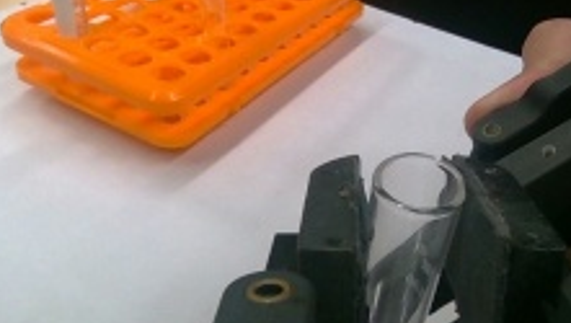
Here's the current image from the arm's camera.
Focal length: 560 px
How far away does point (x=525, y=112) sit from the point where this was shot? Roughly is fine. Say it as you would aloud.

Five inches

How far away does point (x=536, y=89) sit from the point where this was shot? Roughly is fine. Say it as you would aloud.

Five inches

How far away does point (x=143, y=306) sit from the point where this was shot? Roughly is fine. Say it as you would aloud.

Ten inches

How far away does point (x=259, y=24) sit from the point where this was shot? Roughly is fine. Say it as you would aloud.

Fourteen inches

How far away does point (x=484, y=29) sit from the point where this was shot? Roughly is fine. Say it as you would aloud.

Forty inches

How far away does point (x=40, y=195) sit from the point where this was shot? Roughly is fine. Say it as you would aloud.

Twelve inches

